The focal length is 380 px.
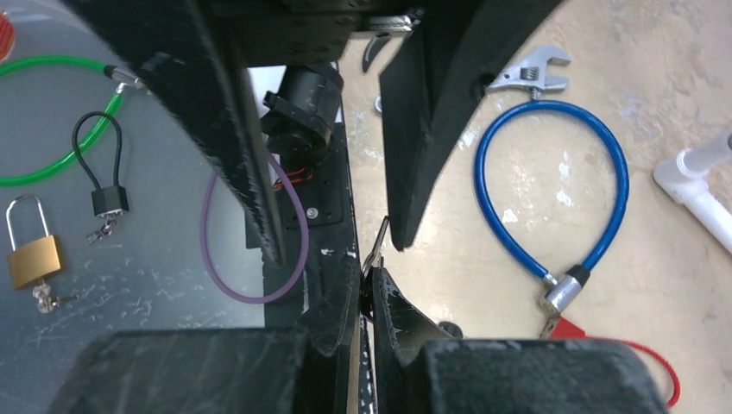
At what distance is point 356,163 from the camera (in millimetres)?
466

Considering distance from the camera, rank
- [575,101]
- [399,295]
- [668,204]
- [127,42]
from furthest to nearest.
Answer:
1. [575,101]
2. [668,204]
3. [399,295]
4. [127,42]

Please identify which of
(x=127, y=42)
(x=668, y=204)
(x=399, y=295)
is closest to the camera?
(x=127, y=42)

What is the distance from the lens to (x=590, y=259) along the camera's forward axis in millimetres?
411

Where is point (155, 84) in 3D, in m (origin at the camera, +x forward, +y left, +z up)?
(0.081, 0.047, 0.028)

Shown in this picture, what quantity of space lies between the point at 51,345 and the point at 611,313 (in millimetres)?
624

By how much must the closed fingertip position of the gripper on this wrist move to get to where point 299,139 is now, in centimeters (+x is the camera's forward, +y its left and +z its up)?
(19.3, 6.5, 9.2)

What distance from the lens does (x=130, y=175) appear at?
0.47 m

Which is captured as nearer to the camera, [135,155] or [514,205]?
[514,205]

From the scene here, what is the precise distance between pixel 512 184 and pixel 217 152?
0.40 meters

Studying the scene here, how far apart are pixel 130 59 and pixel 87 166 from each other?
494 millimetres

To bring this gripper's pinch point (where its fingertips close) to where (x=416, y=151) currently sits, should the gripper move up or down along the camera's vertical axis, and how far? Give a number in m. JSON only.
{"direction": "up", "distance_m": 0.045}

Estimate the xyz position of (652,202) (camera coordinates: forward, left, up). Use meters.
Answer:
(0.433, -0.326, 0.012)

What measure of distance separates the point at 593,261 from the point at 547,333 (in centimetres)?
9.5

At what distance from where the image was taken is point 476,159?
45.2 centimetres

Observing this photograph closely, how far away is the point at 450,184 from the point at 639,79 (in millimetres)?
284

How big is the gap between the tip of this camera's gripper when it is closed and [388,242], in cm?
28.9

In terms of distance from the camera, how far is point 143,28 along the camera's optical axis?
0.07 m

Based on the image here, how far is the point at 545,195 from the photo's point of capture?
1.450 feet

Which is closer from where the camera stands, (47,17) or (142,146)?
(142,146)

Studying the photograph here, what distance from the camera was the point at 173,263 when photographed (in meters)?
0.44

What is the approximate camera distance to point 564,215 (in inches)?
17.11

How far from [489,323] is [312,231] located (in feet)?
0.73

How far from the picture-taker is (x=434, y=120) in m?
0.11

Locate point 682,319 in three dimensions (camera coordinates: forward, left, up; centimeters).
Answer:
(39.9, -33.4, -11.6)

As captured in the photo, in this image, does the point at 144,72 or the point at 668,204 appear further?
the point at 668,204

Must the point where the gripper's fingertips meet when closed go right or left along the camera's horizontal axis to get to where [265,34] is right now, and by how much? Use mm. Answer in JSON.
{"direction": "left", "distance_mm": 32}
